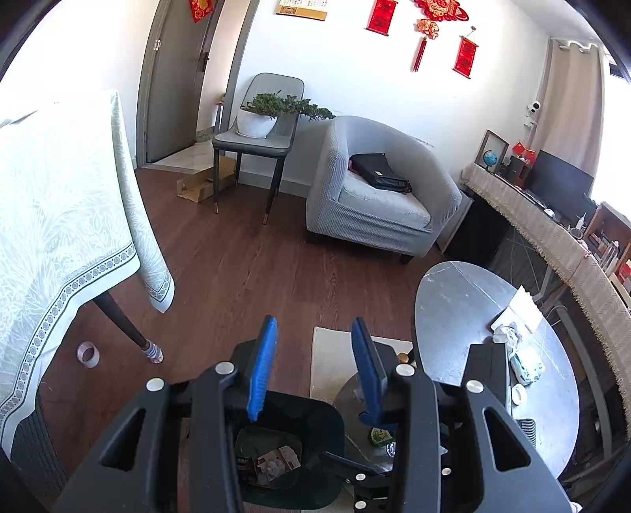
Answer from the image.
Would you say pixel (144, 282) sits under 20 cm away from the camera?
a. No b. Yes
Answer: a.
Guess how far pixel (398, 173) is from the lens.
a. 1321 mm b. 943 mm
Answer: a.
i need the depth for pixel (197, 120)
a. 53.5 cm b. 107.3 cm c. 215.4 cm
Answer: c.
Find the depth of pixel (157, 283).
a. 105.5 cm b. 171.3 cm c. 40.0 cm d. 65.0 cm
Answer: c.
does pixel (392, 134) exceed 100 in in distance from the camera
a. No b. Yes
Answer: a.
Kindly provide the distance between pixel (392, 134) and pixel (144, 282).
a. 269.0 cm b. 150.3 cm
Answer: b.
